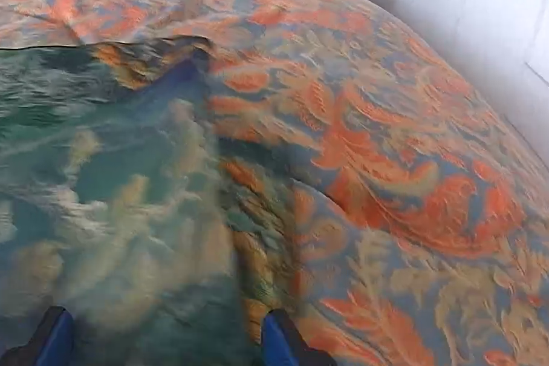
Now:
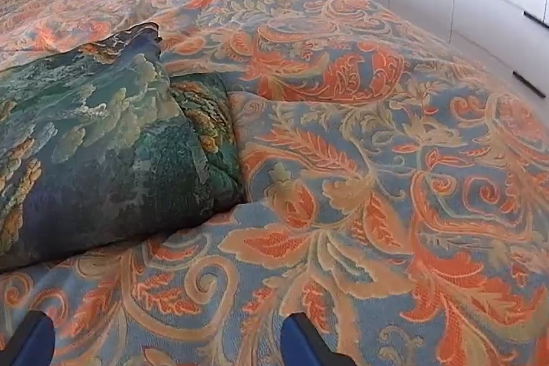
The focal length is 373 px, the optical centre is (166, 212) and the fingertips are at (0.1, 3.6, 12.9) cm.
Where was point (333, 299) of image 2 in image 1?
out of view
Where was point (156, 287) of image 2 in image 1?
out of view
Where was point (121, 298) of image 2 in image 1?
out of view
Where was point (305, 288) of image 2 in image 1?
out of view
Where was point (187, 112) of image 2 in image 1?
[235, 238]
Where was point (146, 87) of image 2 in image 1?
[181, 187]
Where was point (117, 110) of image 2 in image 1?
[122, 231]
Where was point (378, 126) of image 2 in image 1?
[477, 311]
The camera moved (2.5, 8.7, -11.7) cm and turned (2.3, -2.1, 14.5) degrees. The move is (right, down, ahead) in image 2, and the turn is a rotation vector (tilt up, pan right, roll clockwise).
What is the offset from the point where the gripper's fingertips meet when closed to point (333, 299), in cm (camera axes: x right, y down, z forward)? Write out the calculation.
In image 1: out of view, so can't triangulate
Depth ≈ 17.1 cm
Right of the camera ≈ 8.4 cm
Down from the camera ≈ 4.4 cm
Offset = (right, down, depth) - fingertips = (8.4, 4.4, 17.1) - (0.1, 3.6, 12.9) = (8.3, 0.8, 4.2) cm
Between the fingers? no
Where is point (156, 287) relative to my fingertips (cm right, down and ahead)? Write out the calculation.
In image 1: out of view, so can't triangulate
Depth ≈ 21.0 cm
Right of the camera = (x - centre x) × depth / focal length = (156 - 166) × 21.0 / 373 = -0.6 cm
Down from the camera = (y - centre y) × depth / focal length = (287 - 212) × 21.0 / 373 = 4.2 cm
Offset = (right, down, depth) - fingertips = (-0.6, 4.2, 21.0) - (0.1, 3.6, 12.9) = (-0.7, 0.6, 8.1) cm
Between the fingers? no
